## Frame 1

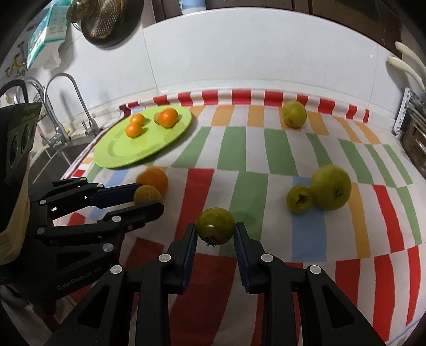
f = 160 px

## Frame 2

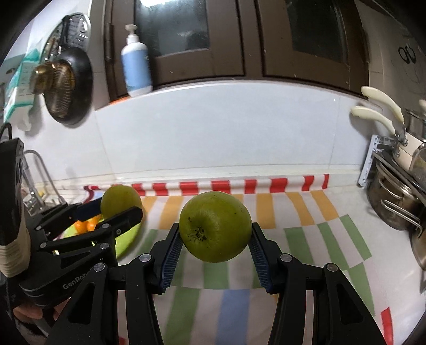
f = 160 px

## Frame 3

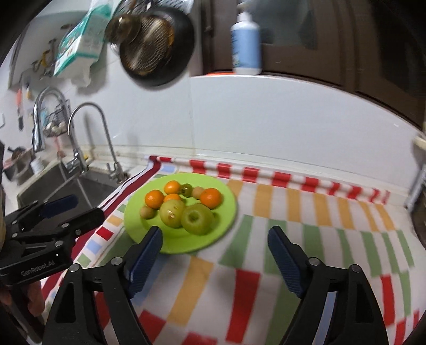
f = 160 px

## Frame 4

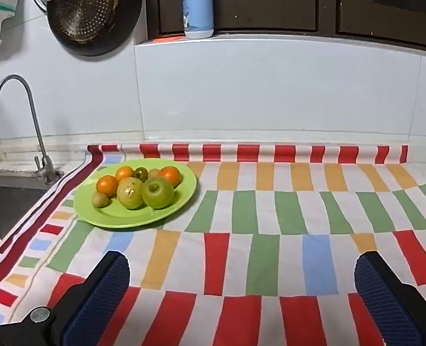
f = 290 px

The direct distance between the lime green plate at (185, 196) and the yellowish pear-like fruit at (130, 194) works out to 90 mm.
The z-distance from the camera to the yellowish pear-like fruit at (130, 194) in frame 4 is 447 mm.
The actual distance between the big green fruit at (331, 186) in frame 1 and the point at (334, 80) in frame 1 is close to 331 mm.
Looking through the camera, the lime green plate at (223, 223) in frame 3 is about 271 mm away.
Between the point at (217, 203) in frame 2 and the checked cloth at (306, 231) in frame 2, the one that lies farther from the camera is the checked cloth at (306, 231) in frame 2.
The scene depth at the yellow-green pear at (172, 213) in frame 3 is 256 mm.
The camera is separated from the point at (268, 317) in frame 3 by 147 mm.
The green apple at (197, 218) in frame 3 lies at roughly 240 mm from the camera.
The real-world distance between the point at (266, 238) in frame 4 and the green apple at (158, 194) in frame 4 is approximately 171 mm.
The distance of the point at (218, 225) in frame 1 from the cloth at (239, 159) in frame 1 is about 135 mm.
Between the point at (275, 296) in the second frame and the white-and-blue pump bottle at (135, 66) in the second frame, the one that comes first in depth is the point at (275, 296) in the second frame.
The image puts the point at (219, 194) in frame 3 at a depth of 305 mm.
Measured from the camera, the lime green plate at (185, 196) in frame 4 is 470 mm away.
